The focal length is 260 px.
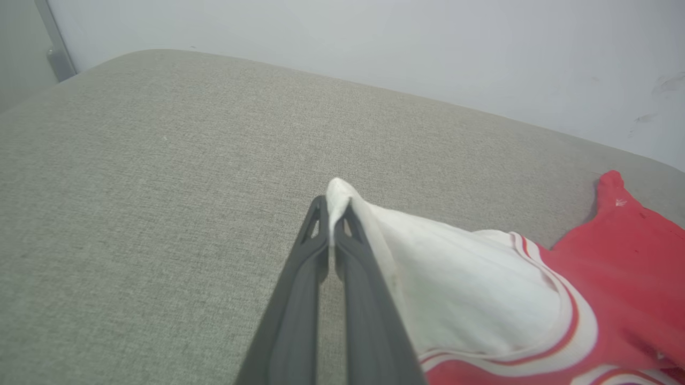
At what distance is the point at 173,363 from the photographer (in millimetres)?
129

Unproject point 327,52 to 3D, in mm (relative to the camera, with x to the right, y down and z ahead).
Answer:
(-35, -289, 574)

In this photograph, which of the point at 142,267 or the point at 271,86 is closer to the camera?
the point at 142,267

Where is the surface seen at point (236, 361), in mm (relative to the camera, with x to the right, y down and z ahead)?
(-57, 95, 135)

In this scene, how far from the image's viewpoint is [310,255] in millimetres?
74

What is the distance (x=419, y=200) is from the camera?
233mm

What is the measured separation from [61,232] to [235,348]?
0.460 ft

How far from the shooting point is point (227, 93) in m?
0.310

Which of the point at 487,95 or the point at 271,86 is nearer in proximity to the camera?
the point at 271,86

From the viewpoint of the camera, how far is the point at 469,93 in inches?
24.07

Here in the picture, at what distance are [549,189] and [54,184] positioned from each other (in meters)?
0.456

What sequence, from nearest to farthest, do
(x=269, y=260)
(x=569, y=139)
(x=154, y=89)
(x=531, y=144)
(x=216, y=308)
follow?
(x=216, y=308), (x=269, y=260), (x=154, y=89), (x=531, y=144), (x=569, y=139)

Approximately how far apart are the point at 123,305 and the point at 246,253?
71mm

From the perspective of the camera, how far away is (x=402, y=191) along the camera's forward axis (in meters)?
0.237

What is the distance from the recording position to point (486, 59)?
56.0 centimetres

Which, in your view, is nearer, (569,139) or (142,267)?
(142,267)

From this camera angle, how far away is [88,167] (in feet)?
0.649

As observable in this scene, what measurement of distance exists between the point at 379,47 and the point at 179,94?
423 mm

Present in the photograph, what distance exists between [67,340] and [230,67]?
35.5 cm

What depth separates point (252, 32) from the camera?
0.558 meters

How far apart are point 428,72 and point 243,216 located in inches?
21.70

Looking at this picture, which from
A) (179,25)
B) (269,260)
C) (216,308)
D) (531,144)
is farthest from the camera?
(179,25)

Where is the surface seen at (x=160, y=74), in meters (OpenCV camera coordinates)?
(-0.234, -0.140, 0.327)
